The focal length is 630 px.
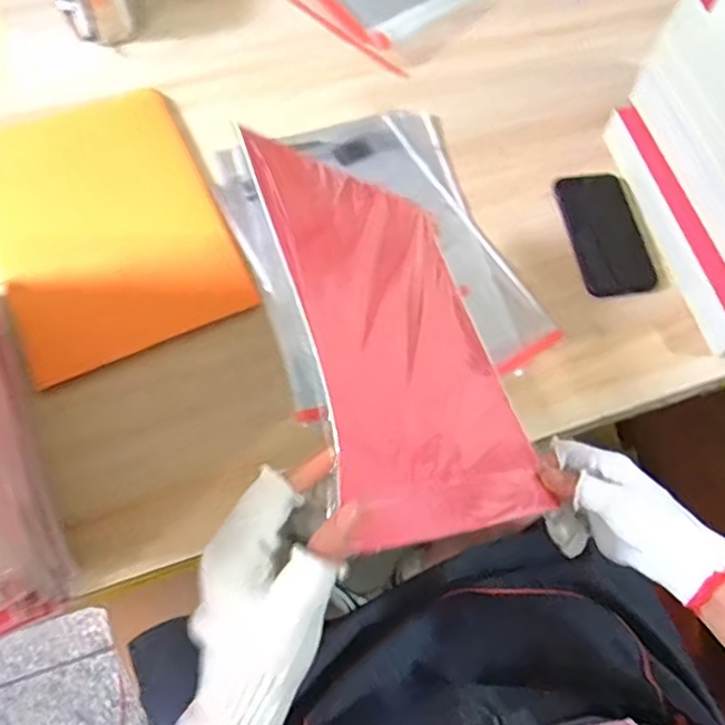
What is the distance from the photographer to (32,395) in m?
0.550

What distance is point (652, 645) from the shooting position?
1.782 ft

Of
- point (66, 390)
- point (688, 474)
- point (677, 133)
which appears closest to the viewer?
point (66, 390)

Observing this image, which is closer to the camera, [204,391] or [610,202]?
[204,391]

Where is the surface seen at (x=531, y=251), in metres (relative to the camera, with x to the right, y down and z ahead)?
(0.176, -0.115, 0.642)

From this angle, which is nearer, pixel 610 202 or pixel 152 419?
pixel 152 419

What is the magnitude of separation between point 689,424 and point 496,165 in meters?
0.568

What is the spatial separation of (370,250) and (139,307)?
9.60 inches

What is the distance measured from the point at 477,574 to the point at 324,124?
517 mm

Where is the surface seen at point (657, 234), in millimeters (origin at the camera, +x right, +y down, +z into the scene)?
(308, -134, 641)

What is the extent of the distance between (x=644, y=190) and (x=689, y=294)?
127 mm

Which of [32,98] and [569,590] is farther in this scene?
[32,98]

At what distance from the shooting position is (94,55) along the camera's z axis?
0.756 m

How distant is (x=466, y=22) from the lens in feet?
2.657

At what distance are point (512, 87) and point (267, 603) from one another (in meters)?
0.669

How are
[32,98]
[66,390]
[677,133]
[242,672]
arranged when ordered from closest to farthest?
[242,672] < [66,390] < [677,133] < [32,98]

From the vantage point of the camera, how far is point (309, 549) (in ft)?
1.049

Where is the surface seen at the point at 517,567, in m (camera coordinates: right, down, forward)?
(0.147, 0.194, 0.591)

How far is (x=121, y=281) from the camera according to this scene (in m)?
0.602

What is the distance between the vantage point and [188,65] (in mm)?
750

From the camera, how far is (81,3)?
0.710 metres

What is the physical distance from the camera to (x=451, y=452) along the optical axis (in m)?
0.443

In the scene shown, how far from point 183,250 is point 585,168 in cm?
44.5
